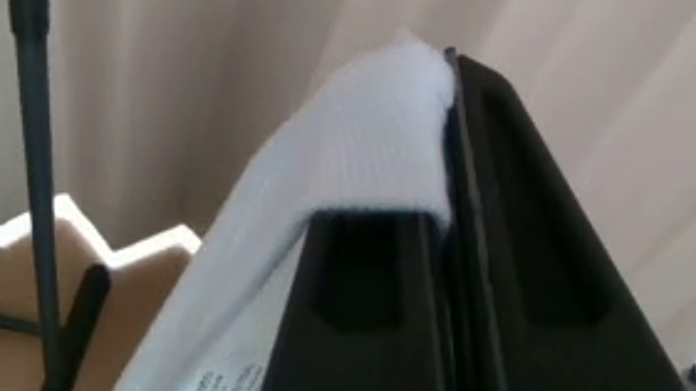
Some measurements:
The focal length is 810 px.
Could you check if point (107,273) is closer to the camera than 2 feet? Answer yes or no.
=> No
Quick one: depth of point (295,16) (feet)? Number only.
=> 2.9
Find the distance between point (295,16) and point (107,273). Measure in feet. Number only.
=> 2.0
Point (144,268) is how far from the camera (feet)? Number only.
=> 4.3
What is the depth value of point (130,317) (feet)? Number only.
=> 4.1
